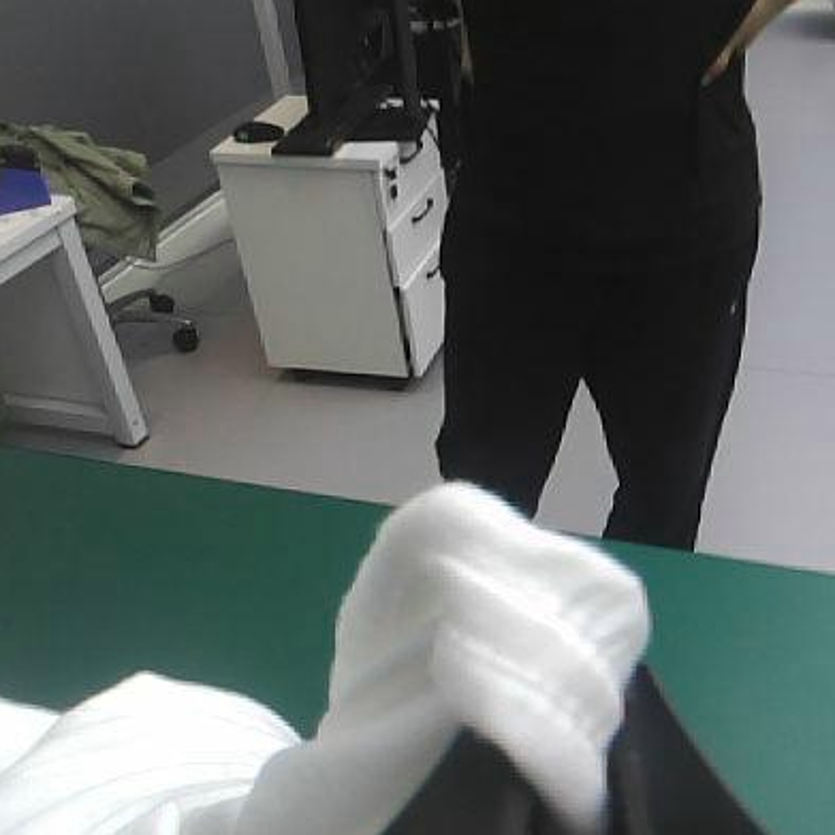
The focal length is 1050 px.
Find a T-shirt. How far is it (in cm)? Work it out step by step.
Location: (607, 159)
Edges: (464, 134), (754, 134)
Span in the image = 754 − 464 = 290 px
True span ≈ 31.1 cm
Depth = focal length × true span / span in the image = 1050 × 31.1 / 290 = 112.6 cm
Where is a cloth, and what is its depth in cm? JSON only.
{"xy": [103, 178], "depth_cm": 272.5}
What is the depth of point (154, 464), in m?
2.459
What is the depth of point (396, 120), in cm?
257.5
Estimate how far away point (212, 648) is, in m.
0.824
